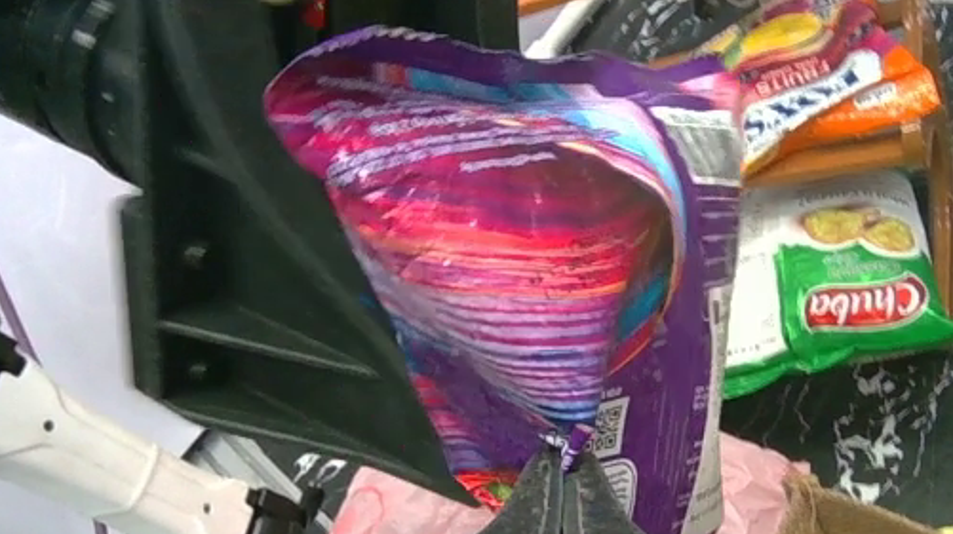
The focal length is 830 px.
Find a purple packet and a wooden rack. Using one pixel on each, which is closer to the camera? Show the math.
Purple packet: at (529, 177), depth ≈ 13.0 cm
Wooden rack: at (917, 149), depth ≈ 47.0 cm
Compare the depths: 13.0 < 47.0
Closer: purple packet
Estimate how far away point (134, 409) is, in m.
0.85
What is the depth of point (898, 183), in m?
0.54
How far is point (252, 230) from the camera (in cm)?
17.5
